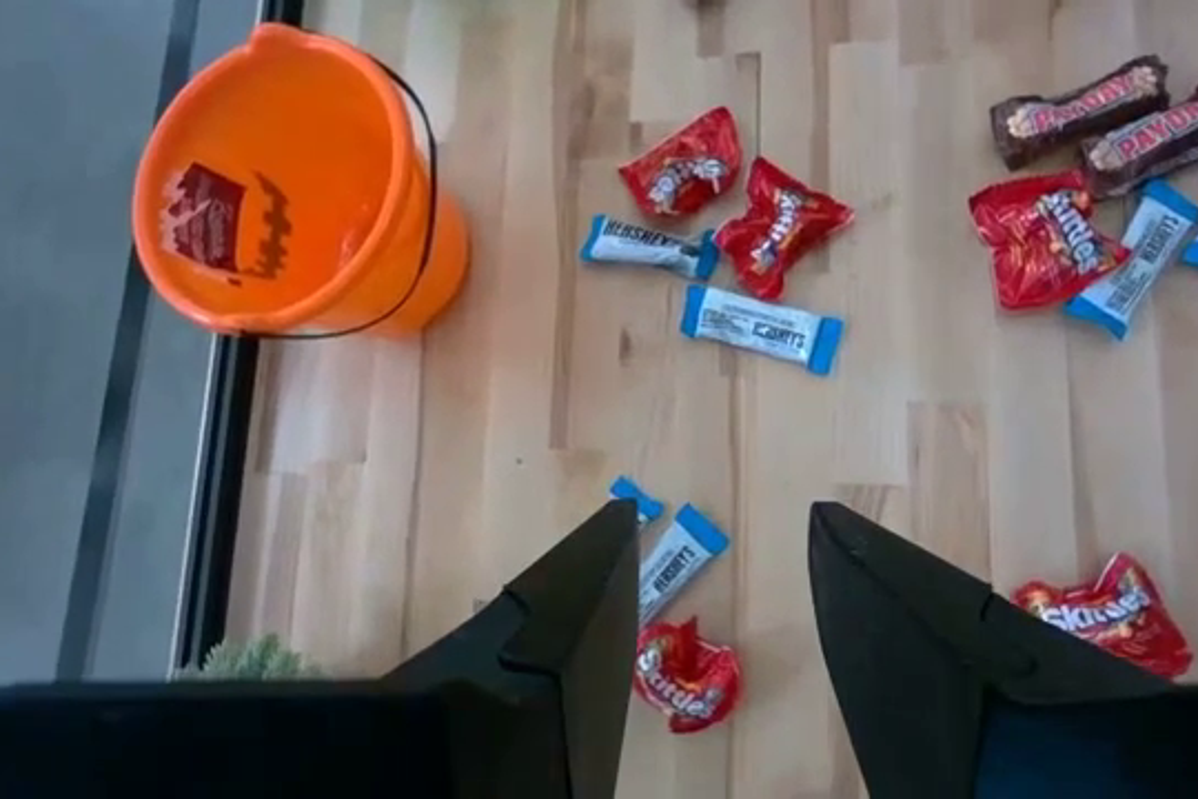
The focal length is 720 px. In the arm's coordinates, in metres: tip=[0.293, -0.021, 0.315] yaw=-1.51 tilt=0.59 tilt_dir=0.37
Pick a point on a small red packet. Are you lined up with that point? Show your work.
Small red packet: pixel (1032, 211)
Spot straight below the gripper: (792, 554)
Error right in the picture ≈ 0.140 m
Error up in the picture ≈ 0.185 m
Picture right, in the arm's axes = (cos(yaw), sin(yaw)) = (cos(-1.51), sin(-1.51)) = (0.061, -0.998)
Picture up, in the arm's axes = (-sin(yaw), cos(yaw)) = (0.998, 0.061)
Move = error right × picture right + error up × picture up = 0.140 × (0.061, -0.998) + 0.185 × (0.998, 0.061) = (0.193, -0.128) m
Target = tip + move = (0.293, -0.021) + (0.193, -0.128) = (0.486, -0.149) m
Distance to move = √(0.193² + (-0.128)²) = 0.232 m
Lined up (within 0.02 m)? 0.232 ≥ 0.02, so no
